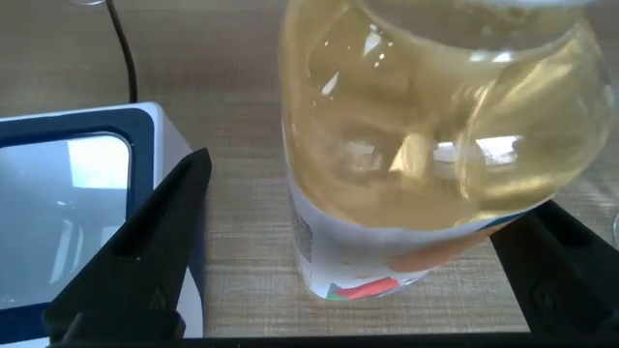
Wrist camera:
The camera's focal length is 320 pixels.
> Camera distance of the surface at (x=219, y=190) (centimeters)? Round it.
20 cm
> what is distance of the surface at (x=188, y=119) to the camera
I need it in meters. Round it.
0.23 m
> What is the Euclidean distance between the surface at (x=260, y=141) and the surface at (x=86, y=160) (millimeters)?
106 mm
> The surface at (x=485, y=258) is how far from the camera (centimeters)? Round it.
19 cm
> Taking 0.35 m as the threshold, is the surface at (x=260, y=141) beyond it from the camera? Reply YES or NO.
NO
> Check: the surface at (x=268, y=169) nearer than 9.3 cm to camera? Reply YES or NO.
NO
